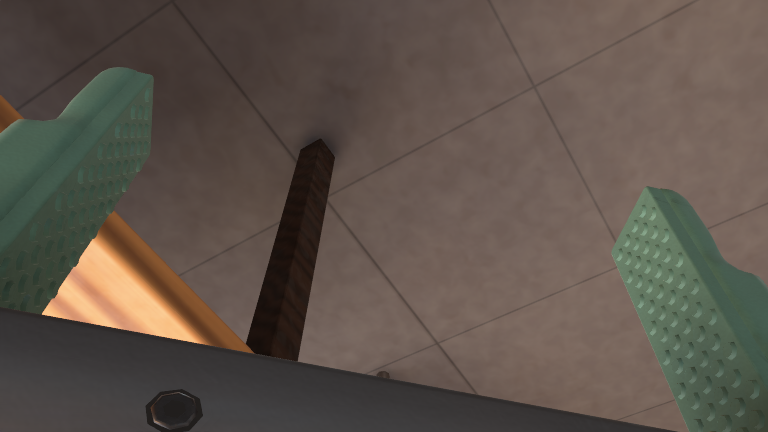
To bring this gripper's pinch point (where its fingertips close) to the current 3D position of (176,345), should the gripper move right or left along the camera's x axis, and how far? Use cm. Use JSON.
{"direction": "left", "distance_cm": 2.3}

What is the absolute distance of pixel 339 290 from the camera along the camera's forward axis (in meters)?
1.600

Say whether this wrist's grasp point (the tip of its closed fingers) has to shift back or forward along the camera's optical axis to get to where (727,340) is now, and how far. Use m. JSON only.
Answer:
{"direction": "back", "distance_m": 0.039}

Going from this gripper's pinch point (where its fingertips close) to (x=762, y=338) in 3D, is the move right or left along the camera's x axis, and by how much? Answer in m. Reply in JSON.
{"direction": "right", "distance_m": 0.060}

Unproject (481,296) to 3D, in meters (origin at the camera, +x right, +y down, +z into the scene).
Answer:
(0.234, 0.193, 1.599)

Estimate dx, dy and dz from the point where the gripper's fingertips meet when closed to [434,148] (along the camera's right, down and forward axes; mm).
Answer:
(102, -130, 1233)

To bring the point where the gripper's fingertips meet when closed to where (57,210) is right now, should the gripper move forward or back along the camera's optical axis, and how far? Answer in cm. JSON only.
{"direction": "back", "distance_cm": 4.9}

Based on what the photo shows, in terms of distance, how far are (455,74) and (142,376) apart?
4.197 feet

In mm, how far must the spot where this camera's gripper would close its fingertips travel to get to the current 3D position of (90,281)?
562

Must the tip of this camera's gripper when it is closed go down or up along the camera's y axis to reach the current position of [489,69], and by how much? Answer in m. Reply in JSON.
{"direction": "up", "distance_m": 0.273}

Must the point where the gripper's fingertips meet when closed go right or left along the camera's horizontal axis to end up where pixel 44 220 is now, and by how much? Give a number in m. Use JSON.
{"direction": "left", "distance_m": 0.054}

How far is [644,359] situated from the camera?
5.572ft

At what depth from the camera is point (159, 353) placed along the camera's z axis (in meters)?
0.063

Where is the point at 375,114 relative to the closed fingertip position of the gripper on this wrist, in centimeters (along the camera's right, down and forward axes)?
(-2.1, -19.4, 119.4)

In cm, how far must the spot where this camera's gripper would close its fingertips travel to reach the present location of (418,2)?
113.7

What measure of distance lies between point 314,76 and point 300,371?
1.280 meters

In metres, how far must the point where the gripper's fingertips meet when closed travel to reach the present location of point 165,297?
0.551

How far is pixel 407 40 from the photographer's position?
1.261 metres

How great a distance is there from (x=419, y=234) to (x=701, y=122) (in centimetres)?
62.5

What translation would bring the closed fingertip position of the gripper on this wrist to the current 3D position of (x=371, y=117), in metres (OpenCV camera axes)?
(-0.029, -0.189, 1.198)
